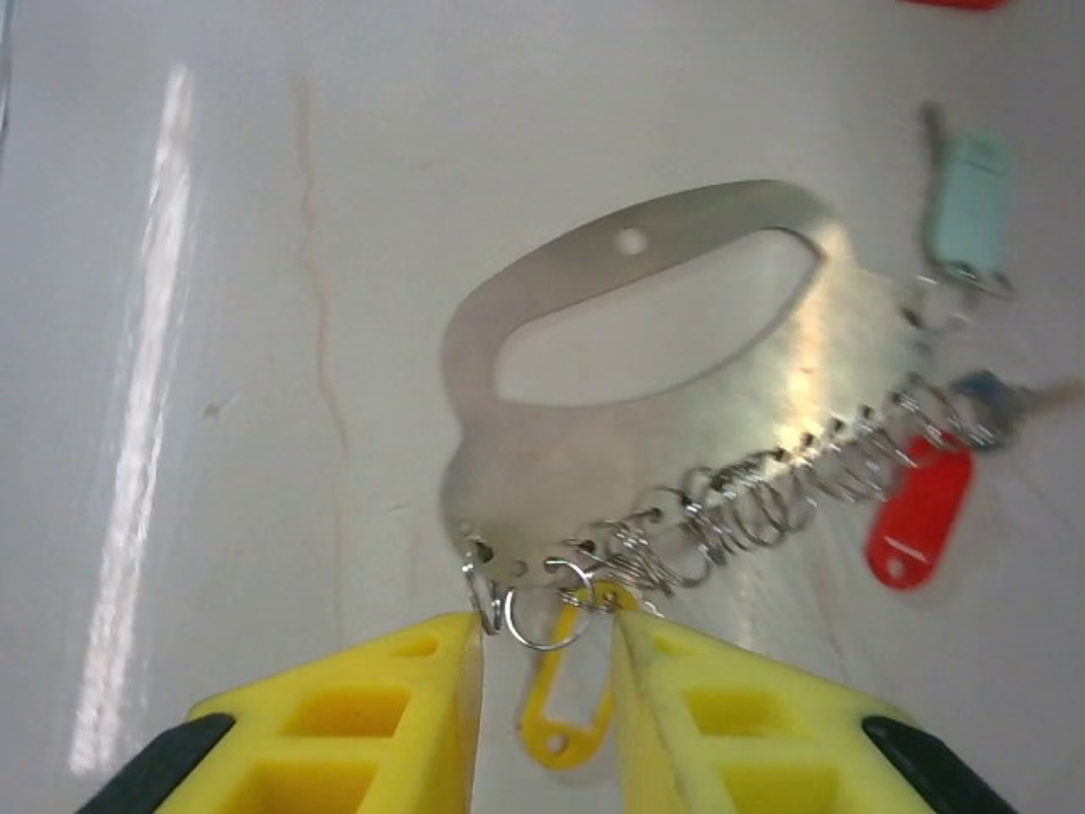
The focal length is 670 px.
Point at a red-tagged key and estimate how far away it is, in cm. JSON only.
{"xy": [912, 526], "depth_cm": 19.2}
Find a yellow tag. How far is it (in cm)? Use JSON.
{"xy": [560, 745], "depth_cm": 17.0}
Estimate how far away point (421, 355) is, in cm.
16.9
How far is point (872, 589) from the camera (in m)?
0.190
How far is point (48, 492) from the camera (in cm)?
15.1
